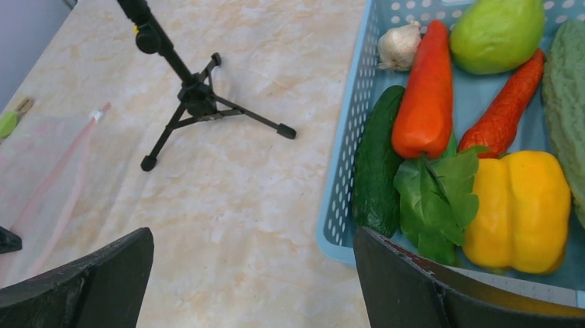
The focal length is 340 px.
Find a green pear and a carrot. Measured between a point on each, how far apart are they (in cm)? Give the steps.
Green pear: pixel (497, 31), depth ≈ 28.7 cm
Carrot: pixel (422, 129), depth ≈ 26.2 cm
Offset in the image plane ≈ 11.9 cm
Depth offset = 28.7 - 26.2 = 2.5 cm
Straight-line distance = sqrt(offset in the image plane^2 + depth offset^2) = sqrt(11.9^2 + 2.5^2) = 12.2 cm
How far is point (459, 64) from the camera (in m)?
0.321
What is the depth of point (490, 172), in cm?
23.1
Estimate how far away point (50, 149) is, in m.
0.529
